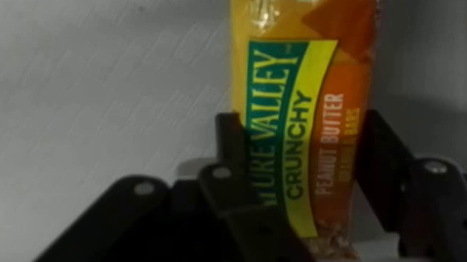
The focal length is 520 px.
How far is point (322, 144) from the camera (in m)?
0.151
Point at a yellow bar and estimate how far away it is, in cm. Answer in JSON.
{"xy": [310, 74], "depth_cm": 14.3}
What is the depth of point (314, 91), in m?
0.145
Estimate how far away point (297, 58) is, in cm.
14.1
